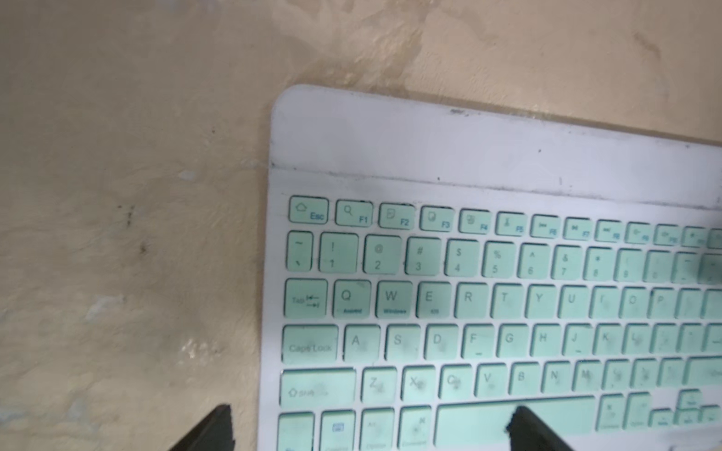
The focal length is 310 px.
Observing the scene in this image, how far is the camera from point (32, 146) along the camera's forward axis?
0.100 m

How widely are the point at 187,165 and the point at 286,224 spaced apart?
37 millimetres

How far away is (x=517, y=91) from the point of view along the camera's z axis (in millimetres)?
116

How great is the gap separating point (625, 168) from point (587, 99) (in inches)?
1.36

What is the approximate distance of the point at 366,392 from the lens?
128 millimetres

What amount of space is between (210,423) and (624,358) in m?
0.181

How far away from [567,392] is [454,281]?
0.274 feet

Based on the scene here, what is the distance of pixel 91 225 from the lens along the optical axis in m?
0.105

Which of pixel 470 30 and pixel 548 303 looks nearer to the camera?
pixel 470 30

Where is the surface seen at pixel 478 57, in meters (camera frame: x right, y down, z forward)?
(0.044, -0.059, 0.112)

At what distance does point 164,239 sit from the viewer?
0.109 m

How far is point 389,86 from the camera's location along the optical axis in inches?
4.33

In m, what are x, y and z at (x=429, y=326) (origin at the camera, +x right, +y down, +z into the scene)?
(0.029, 0.039, 0.127)

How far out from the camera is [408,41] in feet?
0.356

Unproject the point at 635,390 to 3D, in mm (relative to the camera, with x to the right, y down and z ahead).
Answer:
(141, 79, 150)

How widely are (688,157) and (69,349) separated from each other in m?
0.258

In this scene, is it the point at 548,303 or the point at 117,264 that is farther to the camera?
the point at 548,303

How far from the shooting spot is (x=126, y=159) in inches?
4.07

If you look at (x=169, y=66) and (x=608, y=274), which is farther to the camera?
(x=608, y=274)

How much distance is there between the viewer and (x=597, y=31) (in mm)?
116
